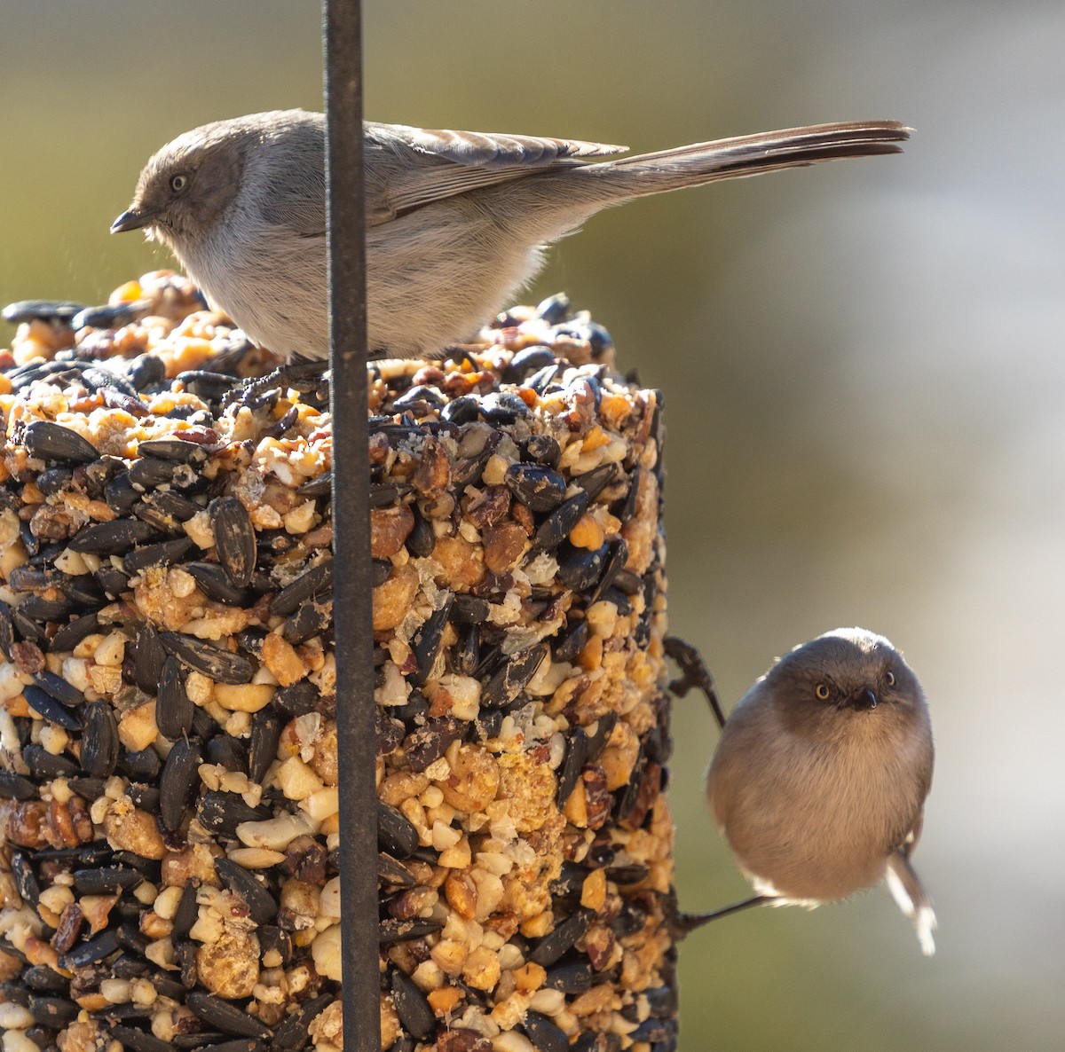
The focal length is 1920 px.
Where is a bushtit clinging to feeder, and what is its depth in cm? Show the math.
Position in the image: (414, 216)
Edges: (116, 227), (899, 147)
Apparent size = √((899 - 116)² + (227 - 147)²) = 787 px
Physical size ≈ 11.9 cm
Depth = focal length × physical size / apparent size = 1920 × 11.9 / 787 = 29.0 cm
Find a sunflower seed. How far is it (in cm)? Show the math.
Position in the image: (179, 781)
Edges: (167, 828), (187, 740)
Apparent size = √((187 - 167)² + (828 - 740)²) = 90 px
Physical size ≈ 1.1 cm
Depth = focal length × physical size / apparent size = 1920 × 1.1 / 90 = 23.5 cm
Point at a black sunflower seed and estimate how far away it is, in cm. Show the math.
Position in the image: (430, 641)
Edges: (414, 685), (448, 592)
Apparent size = √((448 - 414)² + (685 - 592)²) = 99 px
Physical size ≈ 1.2 cm
Depth = focal length × physical size / apparent size = 1920 × 1.2 / 99 = 23.3 cm
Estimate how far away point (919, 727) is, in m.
0.328
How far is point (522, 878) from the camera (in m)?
0.247
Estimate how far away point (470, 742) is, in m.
0.242
